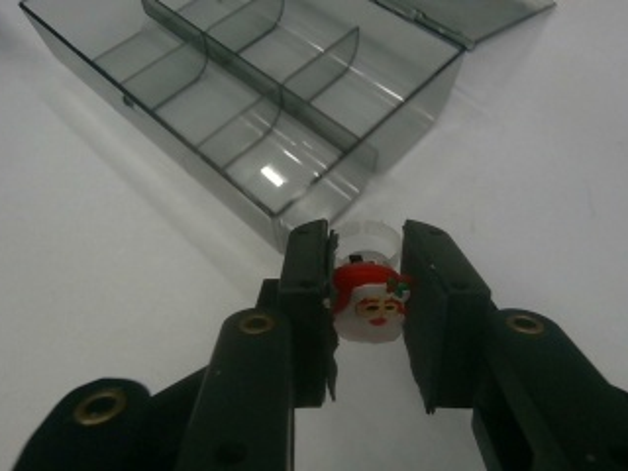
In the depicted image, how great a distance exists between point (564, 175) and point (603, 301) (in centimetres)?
6.6

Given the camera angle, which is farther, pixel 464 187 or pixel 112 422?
pixel 464 187

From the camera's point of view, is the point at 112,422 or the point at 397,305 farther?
the point at 397,305

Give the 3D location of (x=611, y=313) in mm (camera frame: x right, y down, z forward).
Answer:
(127, 33, 178)

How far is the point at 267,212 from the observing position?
15.3 centimetres

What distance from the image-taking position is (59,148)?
0.226m

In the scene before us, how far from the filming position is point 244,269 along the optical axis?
0.191 meters

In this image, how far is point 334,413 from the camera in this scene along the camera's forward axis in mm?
163

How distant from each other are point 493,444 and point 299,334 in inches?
1.41

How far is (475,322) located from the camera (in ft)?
0.238

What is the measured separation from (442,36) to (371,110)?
0.168 feet

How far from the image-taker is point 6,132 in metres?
0.232

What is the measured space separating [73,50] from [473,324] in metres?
0.213

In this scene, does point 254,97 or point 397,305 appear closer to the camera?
point 397,305

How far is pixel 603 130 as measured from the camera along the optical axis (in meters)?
0.224

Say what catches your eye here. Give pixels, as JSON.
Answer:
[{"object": "clear band", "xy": [371, 244]}]

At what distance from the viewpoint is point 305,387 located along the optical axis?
81 mm

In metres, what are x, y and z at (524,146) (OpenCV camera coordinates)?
(0.111, -0.047, 0.220)
